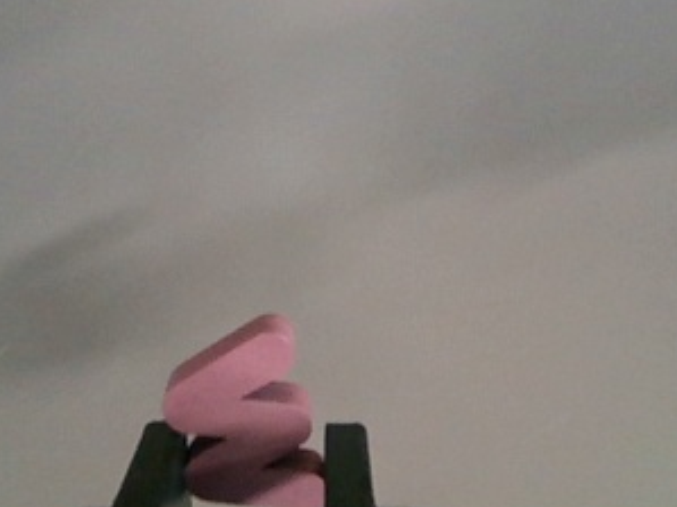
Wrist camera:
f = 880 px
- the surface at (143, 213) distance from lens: 24.1 centimeters
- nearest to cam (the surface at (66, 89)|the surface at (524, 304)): the surface at (66, 89)
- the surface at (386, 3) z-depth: 22.2 centimeters
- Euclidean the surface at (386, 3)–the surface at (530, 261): 9.7 centimeters
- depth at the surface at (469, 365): 29.3 centimeters
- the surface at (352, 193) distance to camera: 25.0 centimeters
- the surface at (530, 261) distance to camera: 27.5 centimeters
